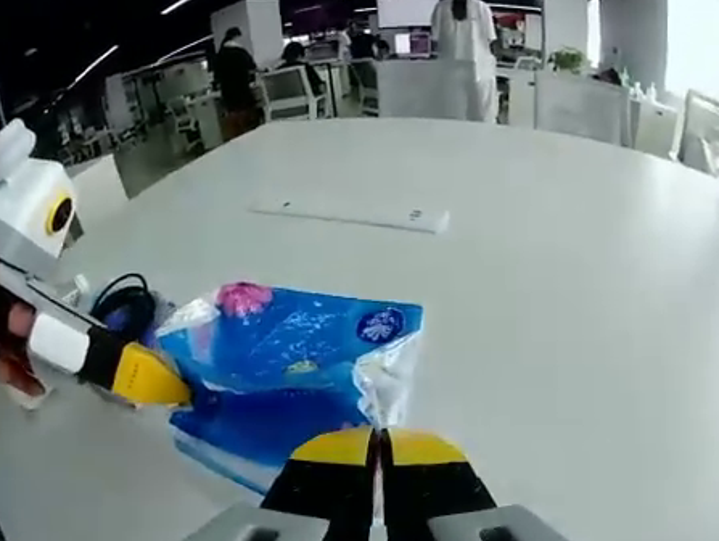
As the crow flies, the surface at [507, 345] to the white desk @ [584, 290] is 4.7 in.
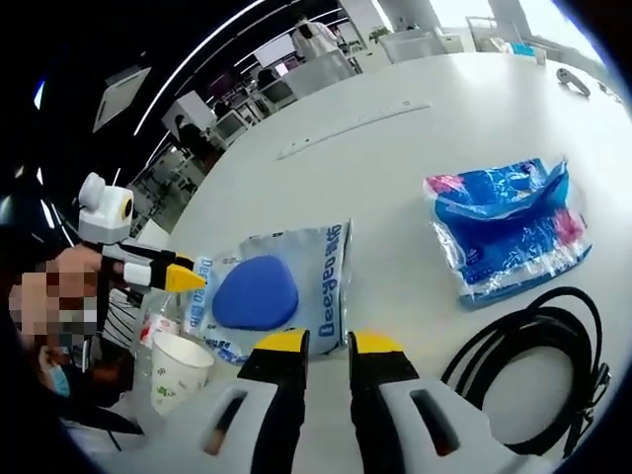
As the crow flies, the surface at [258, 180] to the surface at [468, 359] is 15.6 in.
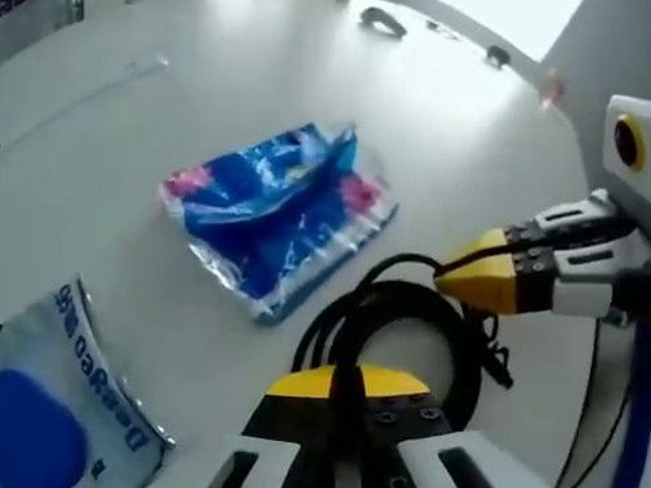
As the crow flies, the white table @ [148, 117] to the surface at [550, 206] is 19.3 in.
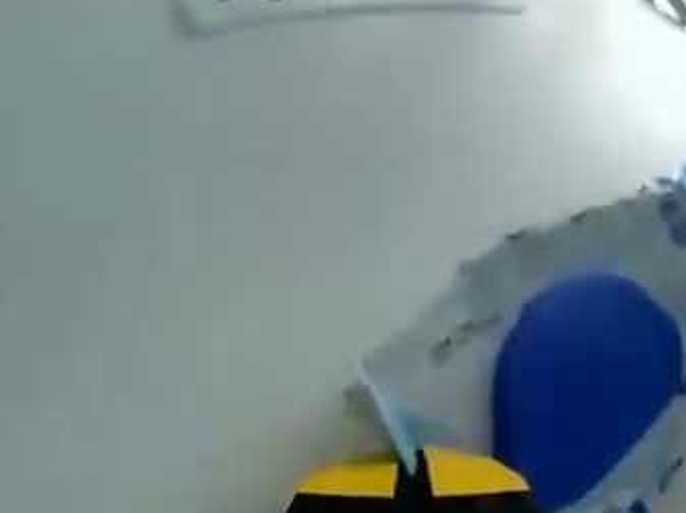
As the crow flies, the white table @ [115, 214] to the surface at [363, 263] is 4.3 in.
